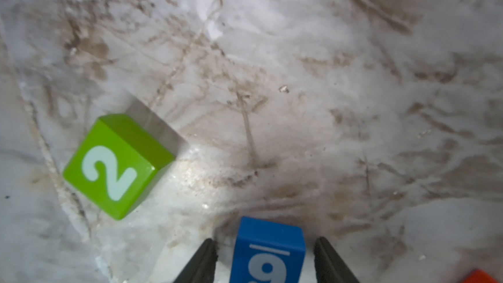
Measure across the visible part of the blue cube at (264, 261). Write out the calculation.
True size ≈ 2.9 cm
Edges: (233, 255), (301, 268)
Apparent size = sqrt((301 - 233)^2 + (268 - 255)^2) = 69 px
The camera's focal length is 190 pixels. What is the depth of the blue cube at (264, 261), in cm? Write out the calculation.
Distance from the camera = focal length * true size / apparent size = 190 * 2.9 / 69 = 8.0 cm
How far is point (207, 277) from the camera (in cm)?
8.1
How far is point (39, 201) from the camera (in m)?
0.098
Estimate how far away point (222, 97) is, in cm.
8.6
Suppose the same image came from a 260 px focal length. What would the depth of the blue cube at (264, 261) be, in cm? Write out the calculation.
Distance from the camera = focal length * true size / apparent size = 260 * 2.9 / 69 = 10.9 cm
